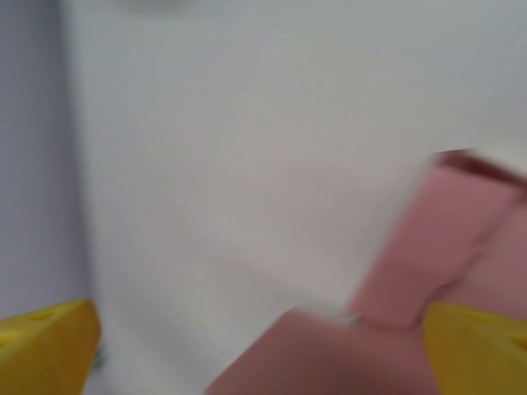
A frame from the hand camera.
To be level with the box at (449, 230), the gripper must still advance 3.2 inches.
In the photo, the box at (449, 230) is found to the right of the gripper.
